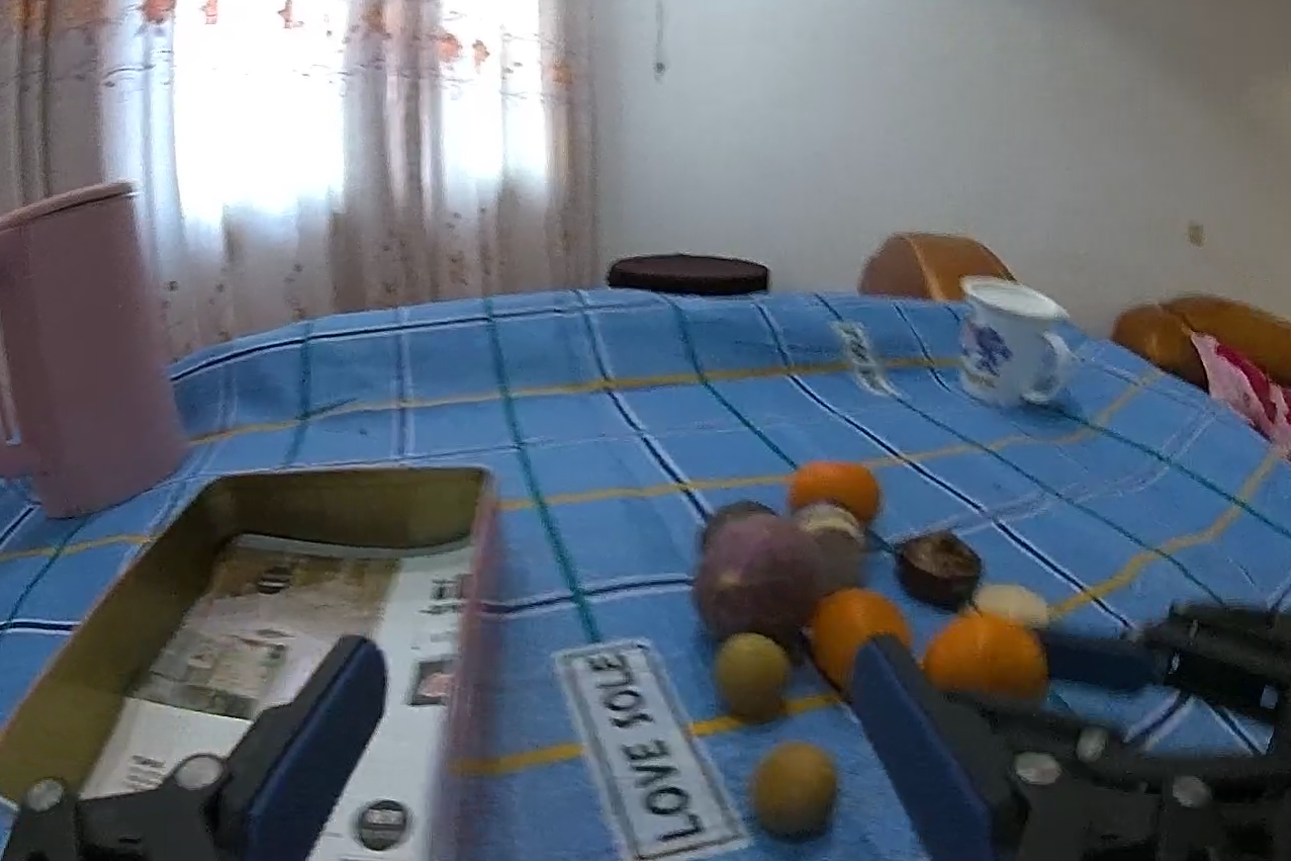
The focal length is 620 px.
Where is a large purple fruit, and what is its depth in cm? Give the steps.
Pixel: (761, 563)
Edge pixels: (696, 573), (819, 581)
Apparent size = √((819 - 696)² + (581 - 573)²) = 123 px
True size ≈ 4.4 cm
Distance = focal length · true size / apparent size = 620 · 4.4 / 123 = 22.2 cm
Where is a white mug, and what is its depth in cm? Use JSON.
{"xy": [1014, 352], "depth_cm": 44.5}
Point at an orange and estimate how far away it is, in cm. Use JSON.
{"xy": [980, 654], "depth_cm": 14.0}
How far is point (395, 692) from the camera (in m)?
0.20
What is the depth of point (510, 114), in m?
1.87
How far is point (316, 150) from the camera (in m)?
1.14
